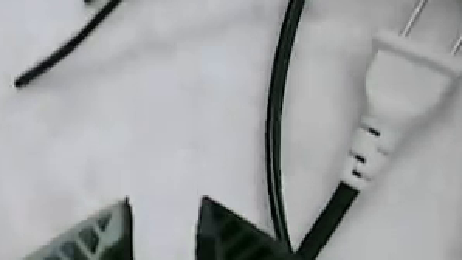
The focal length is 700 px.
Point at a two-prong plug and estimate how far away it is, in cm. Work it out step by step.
Position in the image: (427, 81)
Opposite edges: (366, 85), (443, 103)
Size in the image = √((443 − 366)² + (103 − 85)²) = 79 px
Real size ≈ 2.0 cm
Distance from the camera = focal length × real size ÷ size in the image = 700 × 2.0 ÷ 79 = 17.7 cm
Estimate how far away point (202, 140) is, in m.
0.213
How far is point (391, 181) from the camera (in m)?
0.188
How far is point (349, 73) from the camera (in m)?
0.201
